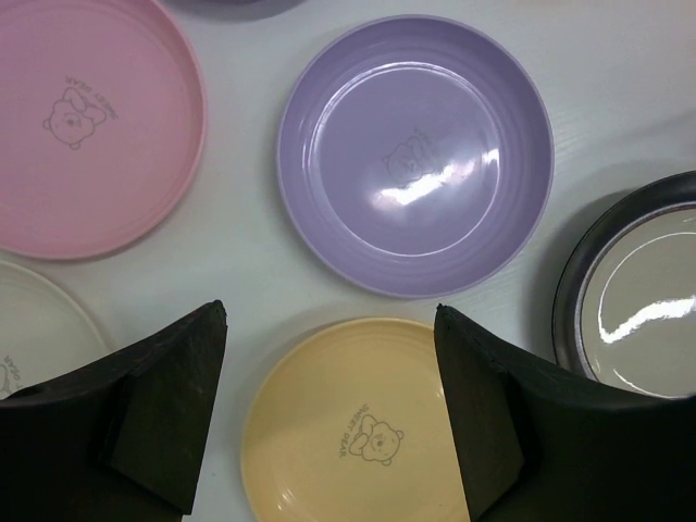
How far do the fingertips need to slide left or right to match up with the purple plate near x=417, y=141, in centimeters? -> 5.7 cm to the right.
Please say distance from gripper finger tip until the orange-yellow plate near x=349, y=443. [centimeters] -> 21.4 cm.
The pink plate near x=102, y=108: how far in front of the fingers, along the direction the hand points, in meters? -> 0.198 m.
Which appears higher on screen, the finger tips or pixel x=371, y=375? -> The finger tips.
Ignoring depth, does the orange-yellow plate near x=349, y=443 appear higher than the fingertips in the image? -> No.
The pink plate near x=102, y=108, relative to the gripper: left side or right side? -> Left.
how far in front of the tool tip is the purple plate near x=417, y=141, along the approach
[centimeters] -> 19.4 cm.
